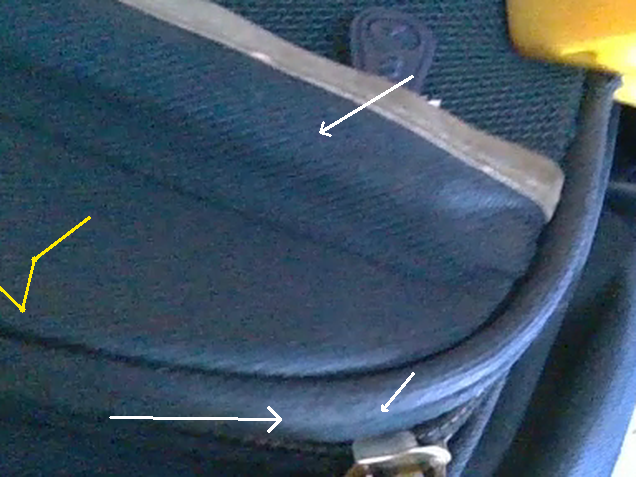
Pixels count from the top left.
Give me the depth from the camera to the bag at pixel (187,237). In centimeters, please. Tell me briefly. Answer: Estimated at 8.6 cm.
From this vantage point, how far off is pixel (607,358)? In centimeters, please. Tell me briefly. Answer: The camera is 11.9 cm from pixel (607,358).
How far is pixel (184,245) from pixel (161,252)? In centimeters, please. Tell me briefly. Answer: Around 0.3 cm, point to point.
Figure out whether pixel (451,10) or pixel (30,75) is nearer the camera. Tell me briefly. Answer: It's pixel (30,75).
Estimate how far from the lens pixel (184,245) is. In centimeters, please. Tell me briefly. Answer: 8.5 cm, roughly.
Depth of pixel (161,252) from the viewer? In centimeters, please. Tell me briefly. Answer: Roughly 8.4 cm from the viewpoint.
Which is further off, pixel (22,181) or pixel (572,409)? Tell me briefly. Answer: Pixel (572,409) sits farther back.
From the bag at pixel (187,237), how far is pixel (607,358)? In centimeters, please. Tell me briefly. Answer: They're about 8.4 cm apart.
